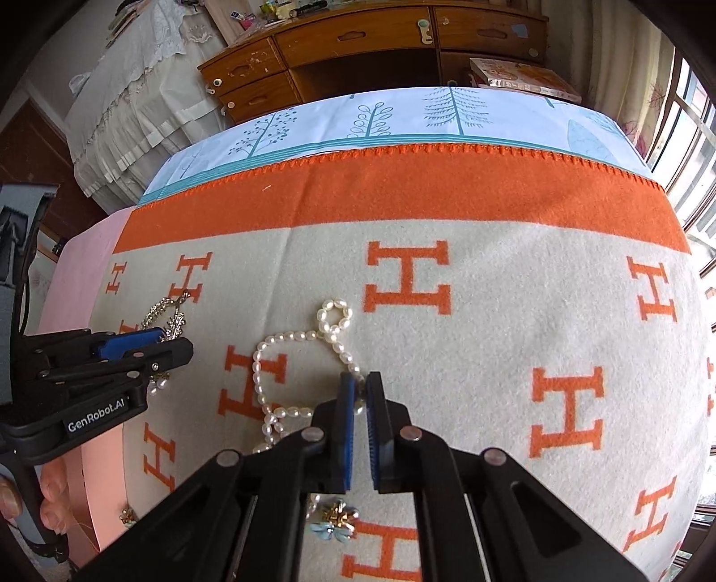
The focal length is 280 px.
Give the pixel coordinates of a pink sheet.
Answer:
(103,469)

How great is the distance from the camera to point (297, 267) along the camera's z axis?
16.5 cm

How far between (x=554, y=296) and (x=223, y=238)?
23.1cm

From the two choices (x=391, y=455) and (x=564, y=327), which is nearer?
(x=391, y=455)

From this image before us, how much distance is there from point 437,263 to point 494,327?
46mm

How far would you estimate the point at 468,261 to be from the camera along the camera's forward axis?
0.456 ft

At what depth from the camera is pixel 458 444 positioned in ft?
0.357

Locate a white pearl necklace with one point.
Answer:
[262, 347]

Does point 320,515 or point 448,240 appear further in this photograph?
point 448,240

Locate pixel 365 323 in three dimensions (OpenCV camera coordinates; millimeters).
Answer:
(3, 8, 141)

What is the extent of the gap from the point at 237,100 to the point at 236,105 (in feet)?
0.095

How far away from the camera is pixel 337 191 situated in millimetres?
180

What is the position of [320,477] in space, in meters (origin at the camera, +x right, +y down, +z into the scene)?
(-0.011, 0.046, 0.064)

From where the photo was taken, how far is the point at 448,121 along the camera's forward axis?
0.188 metres

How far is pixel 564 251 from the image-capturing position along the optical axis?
0.411 feet

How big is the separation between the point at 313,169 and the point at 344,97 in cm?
13.7

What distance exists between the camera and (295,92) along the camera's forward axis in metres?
0.741

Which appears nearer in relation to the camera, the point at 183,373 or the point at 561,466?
the point at 561,466

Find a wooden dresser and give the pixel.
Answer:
(358,45)

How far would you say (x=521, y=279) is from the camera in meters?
0.128

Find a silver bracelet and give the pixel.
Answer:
(165,313)
